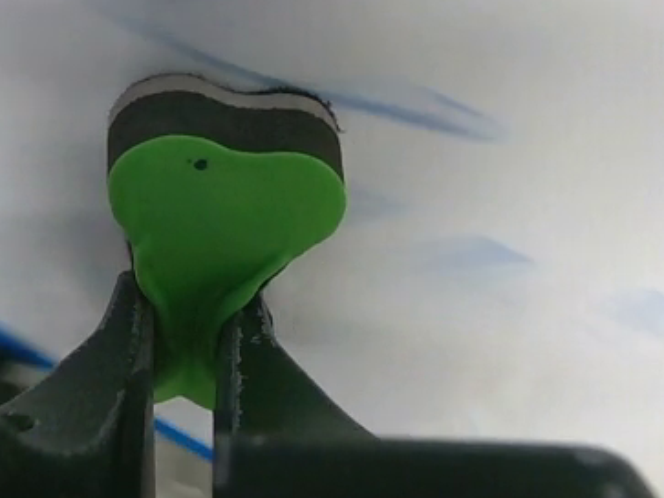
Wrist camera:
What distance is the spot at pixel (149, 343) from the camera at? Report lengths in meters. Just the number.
0.108
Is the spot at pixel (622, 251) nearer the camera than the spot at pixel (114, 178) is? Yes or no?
No.
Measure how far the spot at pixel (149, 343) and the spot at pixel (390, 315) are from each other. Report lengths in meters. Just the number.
0.074
